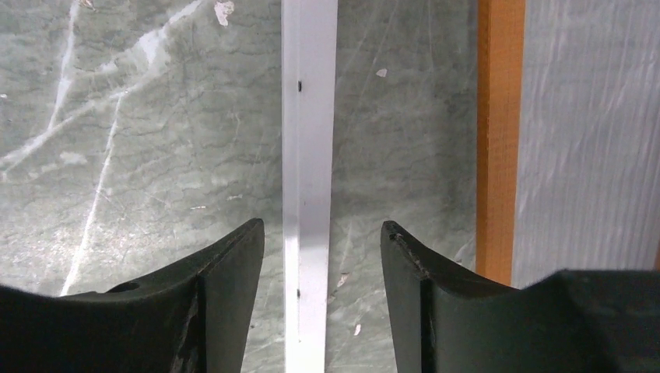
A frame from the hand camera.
1. camera to the point at [448, 341] distance pls
A rough figure will do. Write numbers in words.
sixty-one millimetres
2. distance from the white bar @ [309, 155] to the point at [593, 152]? A rough figure will do. Write numbers in words.
one hundred eighty-four millimetres
3. Which is farther away in this picture, the point at [184, 135] or the point at [479, 291]?
the point at [184, 135]
4. which one is more distant the point at [516, 151] or the point at [165, 291]
the point at [516, 151]
5. From this vantage point, how far off is the white bar @ [309, 155]? A rough figure will do. Write numbers in words.
one hundred sixty-one millimetres
6. What distance separates the point at [325, 233] from the camera? A rough figure will do. Write numbers in words.
one hundred seventy-six millimetres
7. For this image, determine the depth of the point at [593, 152]. A rough figure will do. Write numbers in words.
two hundred twelve millimetres
